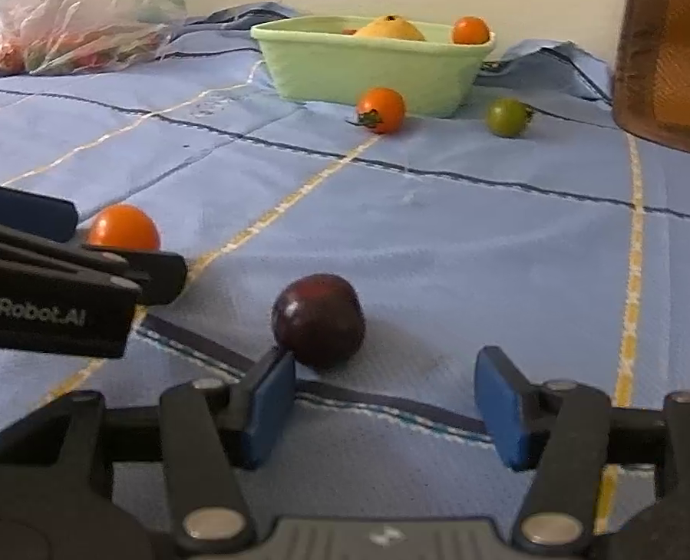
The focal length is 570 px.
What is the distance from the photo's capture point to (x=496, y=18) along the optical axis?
48.2 centimetres

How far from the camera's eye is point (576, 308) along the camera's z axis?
0.632 ft

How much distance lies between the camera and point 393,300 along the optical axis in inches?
7.79

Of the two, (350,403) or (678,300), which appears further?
(678,300)

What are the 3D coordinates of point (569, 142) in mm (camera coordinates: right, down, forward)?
(145, -88, 343)

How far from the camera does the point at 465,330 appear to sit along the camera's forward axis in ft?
0.61

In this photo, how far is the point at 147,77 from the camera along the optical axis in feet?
1.49

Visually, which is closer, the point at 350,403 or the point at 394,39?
the point at 350,403

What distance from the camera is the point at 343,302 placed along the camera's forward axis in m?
0.17

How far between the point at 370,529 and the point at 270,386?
0.186 feet

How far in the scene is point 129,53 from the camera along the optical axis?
51.6cm

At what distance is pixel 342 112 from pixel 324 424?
0.866ft

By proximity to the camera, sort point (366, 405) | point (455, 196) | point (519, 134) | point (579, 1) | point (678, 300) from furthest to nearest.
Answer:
1. point (579, 1)
2. point (519, 134)
3. point (455, 196)
4. point (678, 300)
5. point (366, 405)

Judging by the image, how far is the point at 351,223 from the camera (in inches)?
9.57

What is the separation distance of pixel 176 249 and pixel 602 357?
165 mm

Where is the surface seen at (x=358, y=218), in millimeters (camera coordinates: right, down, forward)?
(6, -27, 247)

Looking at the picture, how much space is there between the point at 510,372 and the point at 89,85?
1.481 ft

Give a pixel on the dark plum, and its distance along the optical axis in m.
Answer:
(318, 321), 0.163 m
